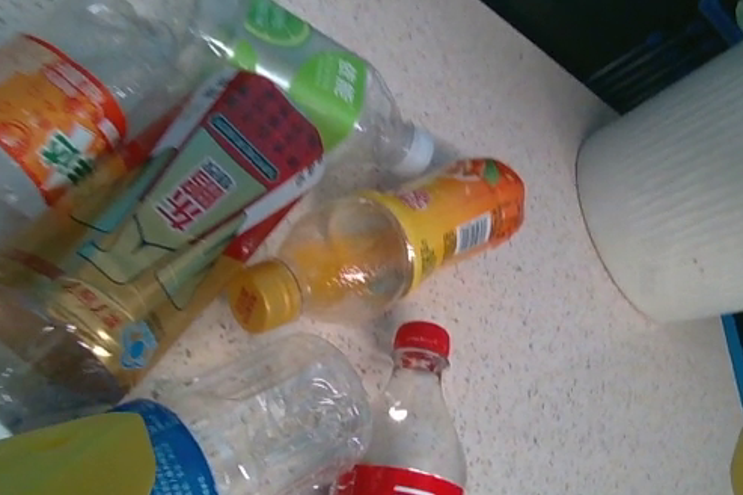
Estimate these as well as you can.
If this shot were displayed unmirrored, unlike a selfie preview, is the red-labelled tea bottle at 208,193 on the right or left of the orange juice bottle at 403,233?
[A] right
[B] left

[B]

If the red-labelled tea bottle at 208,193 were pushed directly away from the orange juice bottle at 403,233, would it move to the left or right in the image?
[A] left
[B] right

[A]

